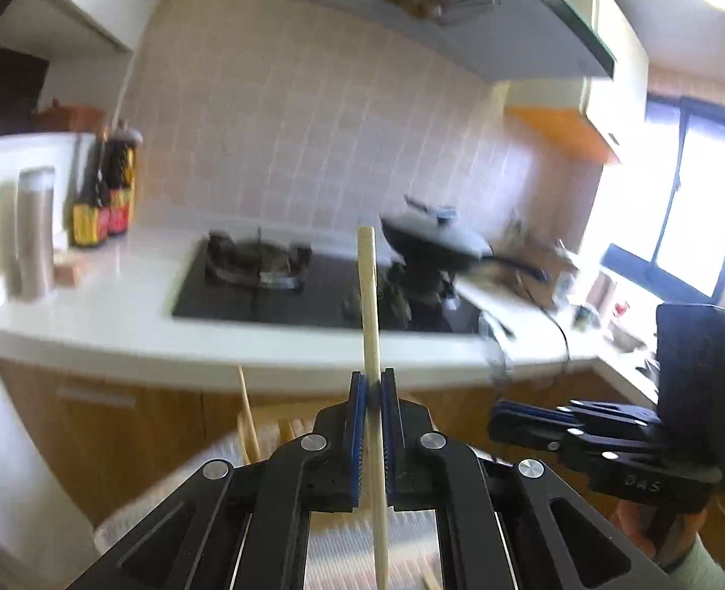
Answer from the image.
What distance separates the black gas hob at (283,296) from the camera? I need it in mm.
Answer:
554mm
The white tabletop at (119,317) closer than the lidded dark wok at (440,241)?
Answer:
yes
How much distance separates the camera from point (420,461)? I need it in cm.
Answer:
6.7cm
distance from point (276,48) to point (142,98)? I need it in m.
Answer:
0.397m
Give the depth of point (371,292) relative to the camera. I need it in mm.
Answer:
139mm
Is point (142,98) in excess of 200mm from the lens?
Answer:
yes
